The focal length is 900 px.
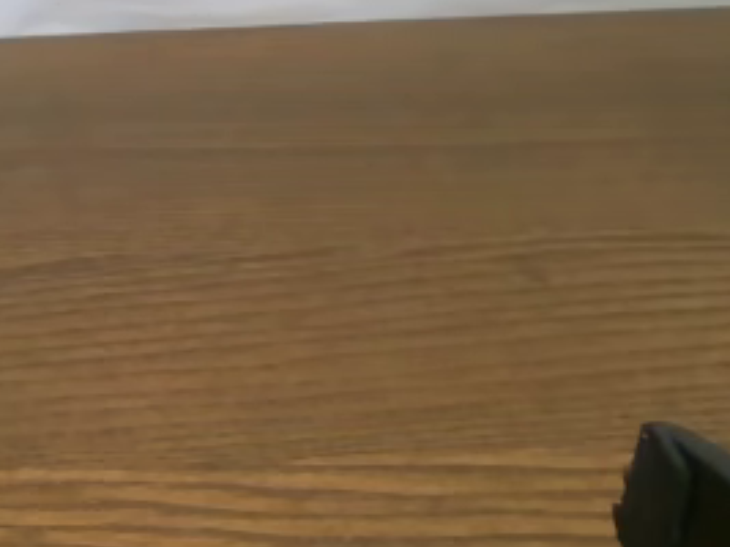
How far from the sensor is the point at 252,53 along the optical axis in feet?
1.89

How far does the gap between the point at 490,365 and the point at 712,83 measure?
296 millimetres

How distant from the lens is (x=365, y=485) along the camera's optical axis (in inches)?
12.15

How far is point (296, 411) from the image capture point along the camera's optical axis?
0.33 metres

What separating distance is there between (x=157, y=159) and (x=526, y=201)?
187 millimetres

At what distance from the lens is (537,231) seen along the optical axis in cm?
43.4

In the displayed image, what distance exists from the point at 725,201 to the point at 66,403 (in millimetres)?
321

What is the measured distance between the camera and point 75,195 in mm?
434

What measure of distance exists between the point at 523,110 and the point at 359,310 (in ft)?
0.67

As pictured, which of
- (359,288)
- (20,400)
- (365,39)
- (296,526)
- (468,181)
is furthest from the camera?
(365,39)

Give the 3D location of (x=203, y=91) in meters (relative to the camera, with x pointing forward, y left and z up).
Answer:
(0.530, 0.098, 0.110)

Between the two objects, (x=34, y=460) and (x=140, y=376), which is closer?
(x=34, y=460)

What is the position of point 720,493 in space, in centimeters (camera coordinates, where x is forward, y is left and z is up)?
(9.1, -3.2, -2.0)

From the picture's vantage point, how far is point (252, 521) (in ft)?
0.96

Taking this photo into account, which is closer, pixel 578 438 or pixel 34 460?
pixel 34 460

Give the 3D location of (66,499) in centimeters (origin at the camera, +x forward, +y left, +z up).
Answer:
(29.1, 9.9, -7.6)

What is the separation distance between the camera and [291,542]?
28.8 centimetres

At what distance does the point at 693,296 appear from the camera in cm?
40.3

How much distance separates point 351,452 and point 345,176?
7.12 inches

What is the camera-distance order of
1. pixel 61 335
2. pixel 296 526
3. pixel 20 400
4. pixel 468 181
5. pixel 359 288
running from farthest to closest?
pixel 468 181, pixel 359 288, pixel 61 335, pixel 20 400, pixel 296 526

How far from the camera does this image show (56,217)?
41.8 cm

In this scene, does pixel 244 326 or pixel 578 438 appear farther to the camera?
pixel 244 326

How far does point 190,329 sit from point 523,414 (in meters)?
0.13
